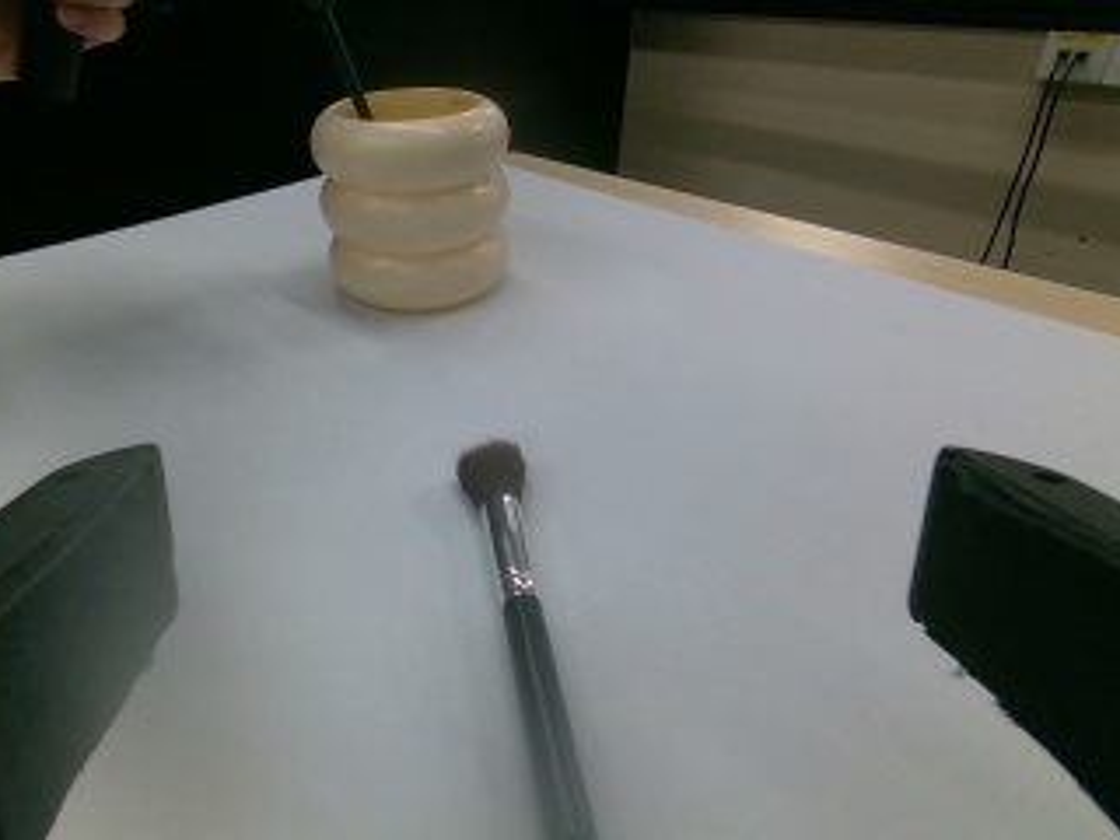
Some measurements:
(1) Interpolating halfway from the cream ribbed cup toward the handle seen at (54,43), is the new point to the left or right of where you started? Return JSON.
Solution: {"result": "left"}
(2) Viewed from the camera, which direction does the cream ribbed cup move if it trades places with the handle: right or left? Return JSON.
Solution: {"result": "left"}
